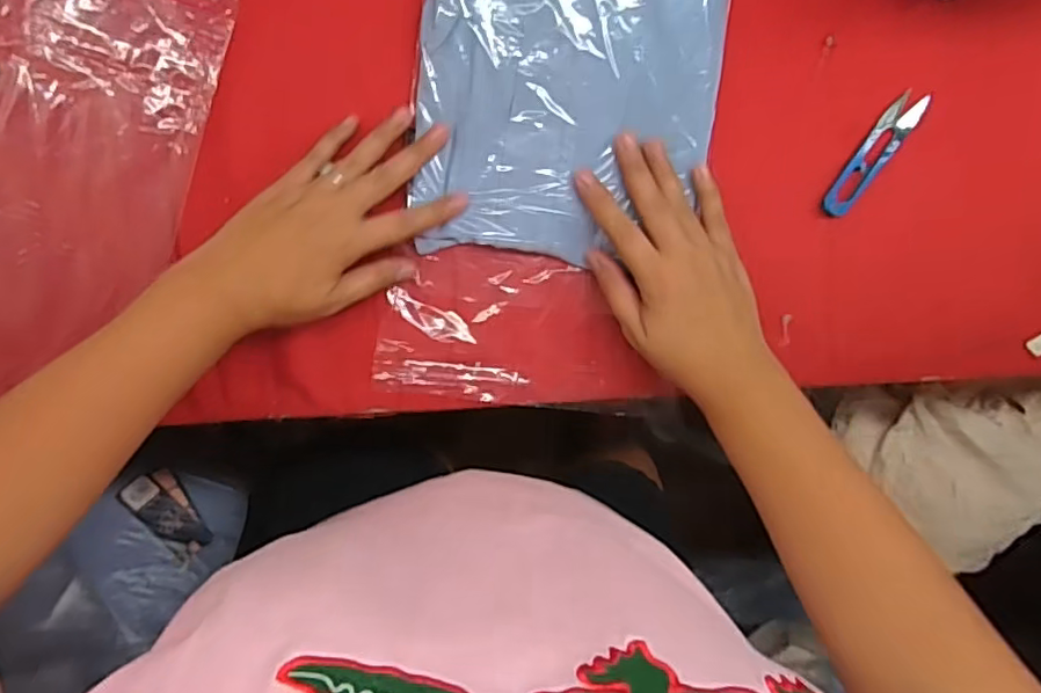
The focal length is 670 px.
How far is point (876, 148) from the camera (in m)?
0.487
